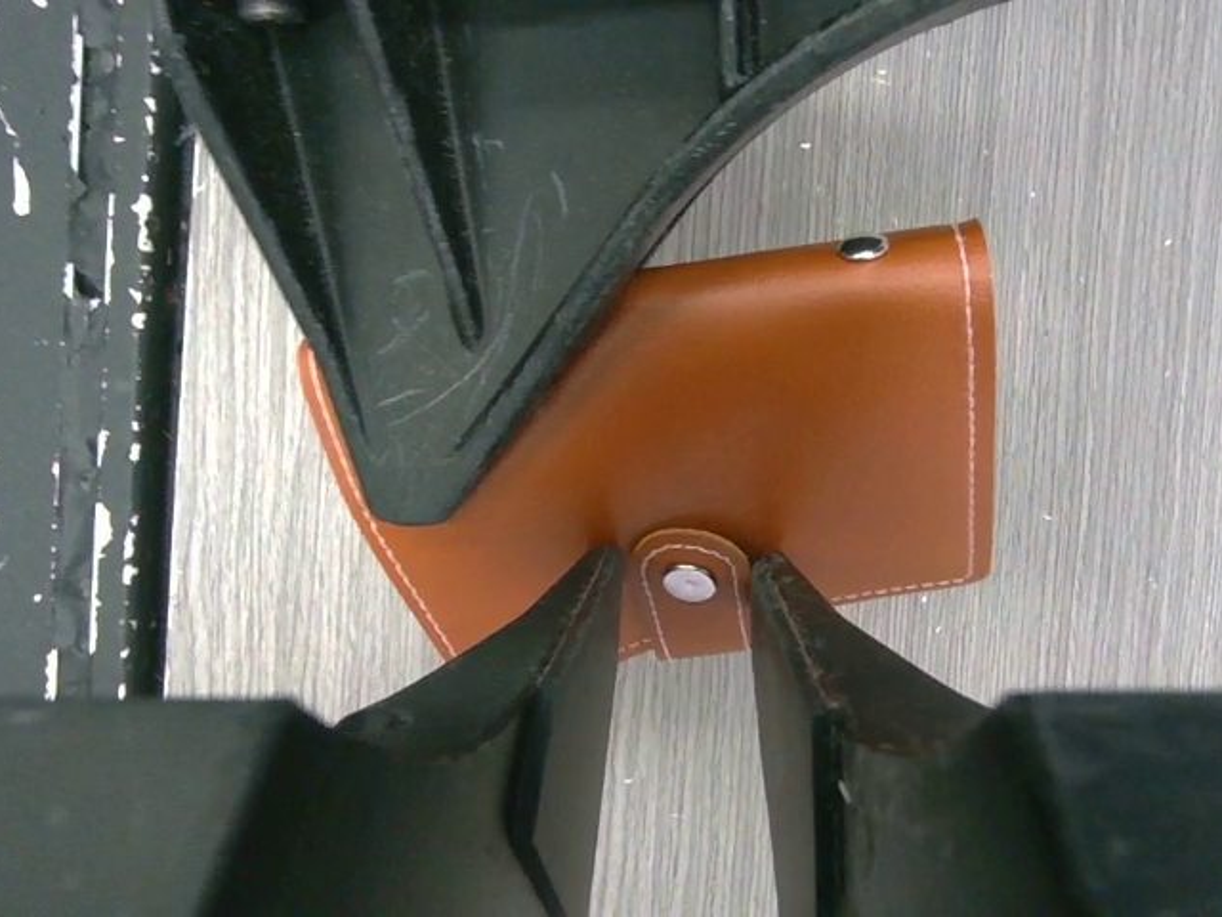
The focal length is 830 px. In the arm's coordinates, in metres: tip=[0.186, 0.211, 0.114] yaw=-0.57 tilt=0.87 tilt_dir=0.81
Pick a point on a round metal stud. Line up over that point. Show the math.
Round metal stud: at (686, 581)
Spot straight below the gripper: (680, 568)
Offset right in the image ≈ 0.000 m
Offset up in the image ≈ -0.001 m
Image right, in the arm's axes = (cos(yaw), sin(yaw)) = (cos(-0.57), sin(-0.57)) = (0.842, -0.540)
Image up, in the arm's axes = (-sin(yaw), cos(yaw)) = (0.540, 0.842)
Move = offset right × image right + offset up × image up = 0.000 × (0.842, -0.540) + (-0.001) × (0.540, 0.842) = (-0.001, -0.001) m
Goal = tip + move = (0.186, 0.211) + (-0.001, -0.001) = (0.185, 0.210) m
Distance to move = √((-0.001)² + (-0.001)²) = 0.001 m
Lined up before moving (within 0.02 m)? 0.001 < 0.02, so yes
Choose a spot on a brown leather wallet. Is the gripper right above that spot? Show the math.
Brown leather wallet: at (764, 421)
Spot straight below the gripper: (680, 568)
Offset right in the image ≈ 0.009 m
Offset up in the image ≈ 0.026 m
Image right, in the arm's axes = (cos(yaw), sin(yaw)) = (cos(-0.57), sin(-0.57)) = (0.842, -0.540)
Image up, in the arm's axes = (-sin(yaw), cos(yaw)) = (0.540, 0.842)
Move = offset right × image right + offset up × image up = 0.009 × (0.842, -0.540) + 0.026 × (0.540, 0.842) = (0.022, 0.017) m
Goal = tip + move = (0.186, 0.211) + (0.022, 0.017) = (0.208, 0.228) m
Distance to move = √(0.022² + 0.017²) = 0.028 m
Lined up (within 0.02 m)? 0.028 ≥ 0.02, so no
